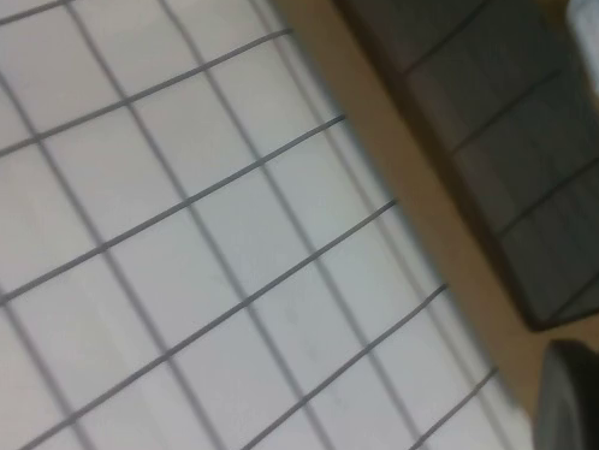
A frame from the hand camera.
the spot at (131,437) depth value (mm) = 269
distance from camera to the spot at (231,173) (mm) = 323
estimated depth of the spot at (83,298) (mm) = 276
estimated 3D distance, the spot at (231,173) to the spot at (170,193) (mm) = 31
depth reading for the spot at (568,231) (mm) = 286
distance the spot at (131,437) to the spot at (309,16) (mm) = 201
